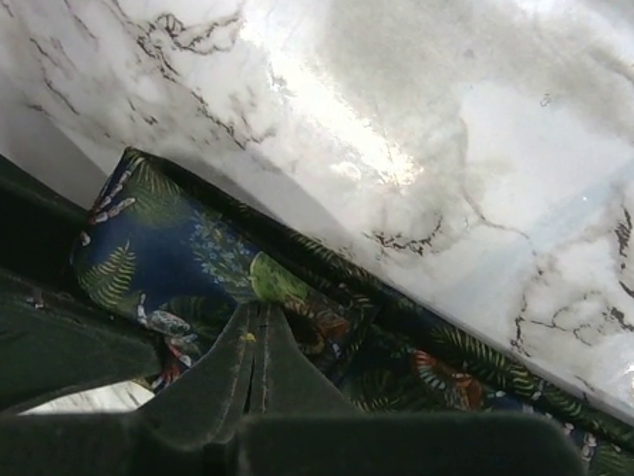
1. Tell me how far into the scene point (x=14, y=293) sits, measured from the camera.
About 12.6 cm.
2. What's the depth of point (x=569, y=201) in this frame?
The camera is 13.1 cm from point (x=569, y=201).
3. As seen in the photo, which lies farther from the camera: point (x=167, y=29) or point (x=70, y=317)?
Point (x=167, y=29), it's more distant.
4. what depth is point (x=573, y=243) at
Its depth is about 13.4 cm.
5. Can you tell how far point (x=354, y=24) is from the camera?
Approximately 13.9 cm.
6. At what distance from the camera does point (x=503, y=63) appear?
The depth is 12.8 cm.
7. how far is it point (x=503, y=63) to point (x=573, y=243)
4.5 cm or so.
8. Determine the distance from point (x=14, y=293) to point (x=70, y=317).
Best guess: 1.4 cm.
